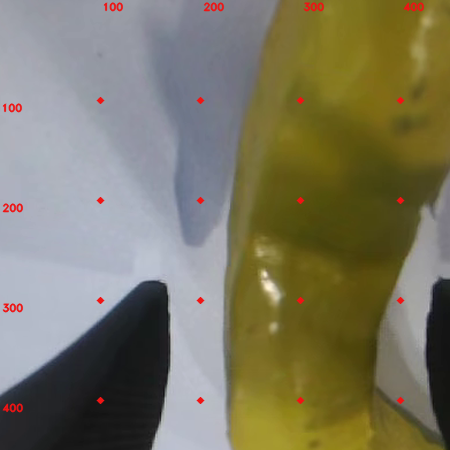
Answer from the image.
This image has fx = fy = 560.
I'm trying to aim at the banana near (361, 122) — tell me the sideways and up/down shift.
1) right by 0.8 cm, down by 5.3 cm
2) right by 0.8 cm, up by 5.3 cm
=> 2
